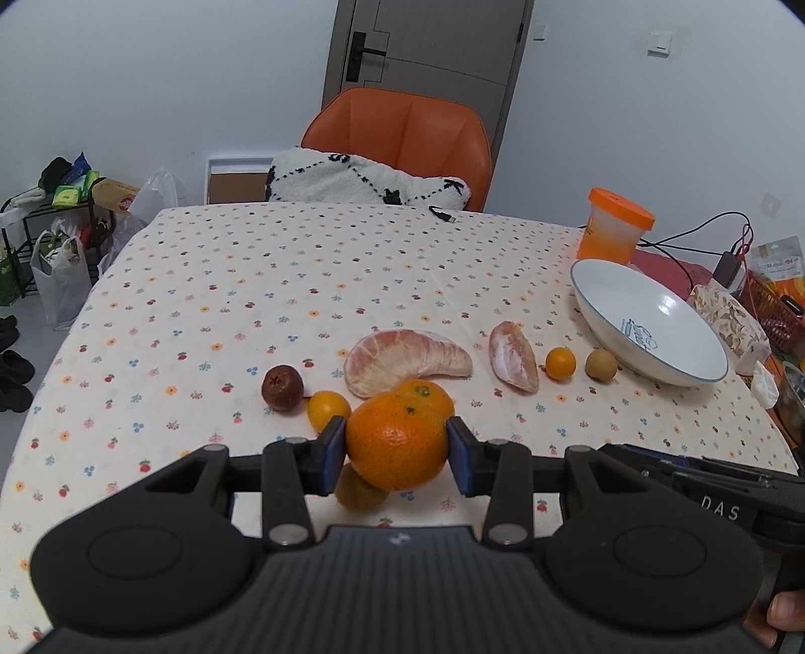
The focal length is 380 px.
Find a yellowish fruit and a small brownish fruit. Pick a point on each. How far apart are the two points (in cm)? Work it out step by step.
Yellowish fruit: at (325, 405), depth ≈ 19.0 cm
Small brownish fruit: at (283, 387), depth ≈ 19.5 cm
Gap across the image ≈ 2.6 cm
Depth gap = 19.5 − 19.0 = 0.5 cm
Distance = √(gap across the image² + depth gap²) = √(2.6² + 0.5²) = 2.6 cm
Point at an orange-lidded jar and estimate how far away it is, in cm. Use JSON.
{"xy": [619, 223], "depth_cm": 40.9}
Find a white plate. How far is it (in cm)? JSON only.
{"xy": [644, 323], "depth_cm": 35.6}
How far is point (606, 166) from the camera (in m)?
1.044
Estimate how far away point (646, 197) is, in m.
0.905
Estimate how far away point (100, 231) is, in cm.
120.7
